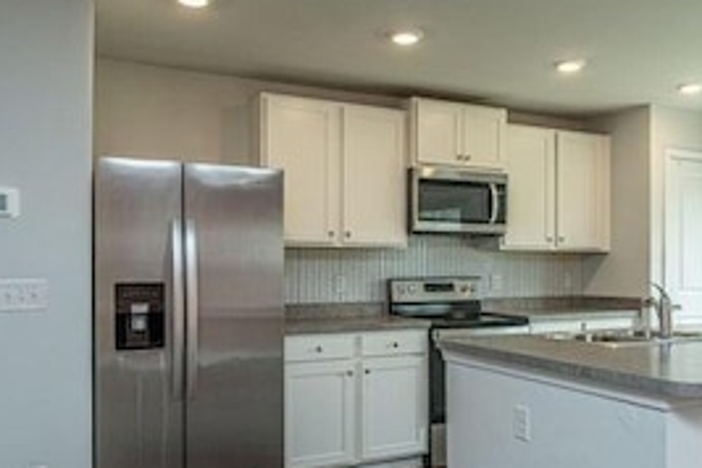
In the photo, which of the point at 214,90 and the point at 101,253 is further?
the point at 214,90

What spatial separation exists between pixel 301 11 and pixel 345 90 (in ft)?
4.67

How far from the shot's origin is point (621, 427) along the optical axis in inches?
82.3

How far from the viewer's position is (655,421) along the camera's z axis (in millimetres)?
1962

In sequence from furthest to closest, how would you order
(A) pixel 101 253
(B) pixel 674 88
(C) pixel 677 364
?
1. (B) pixel 674 88
2. (A) pixel 101 253
3. (C) pixel 677 364

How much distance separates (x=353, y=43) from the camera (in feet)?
12.0

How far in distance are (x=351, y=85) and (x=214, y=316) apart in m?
1.90

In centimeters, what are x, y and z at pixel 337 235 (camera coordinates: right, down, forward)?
(-7, 2, 423)

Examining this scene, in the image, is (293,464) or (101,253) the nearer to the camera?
(101,253)

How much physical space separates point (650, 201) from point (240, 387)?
10.5 feet

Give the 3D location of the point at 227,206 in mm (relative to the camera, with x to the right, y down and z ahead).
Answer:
(-585, -122, 3398)

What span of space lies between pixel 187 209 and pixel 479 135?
2172mm

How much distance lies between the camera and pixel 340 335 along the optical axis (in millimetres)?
3856

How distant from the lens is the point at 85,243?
289 centimetres

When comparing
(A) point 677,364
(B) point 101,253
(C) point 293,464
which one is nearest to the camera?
(A) point 677,364

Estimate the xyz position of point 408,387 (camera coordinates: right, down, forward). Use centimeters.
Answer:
(35, 92, 404)

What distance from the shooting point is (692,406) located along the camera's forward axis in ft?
6.43

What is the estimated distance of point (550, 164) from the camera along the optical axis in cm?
503

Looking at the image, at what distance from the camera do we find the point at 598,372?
2107 millimetres

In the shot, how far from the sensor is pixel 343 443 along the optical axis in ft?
12.6

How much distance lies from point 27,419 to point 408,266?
8.73 feet

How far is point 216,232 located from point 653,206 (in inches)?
125
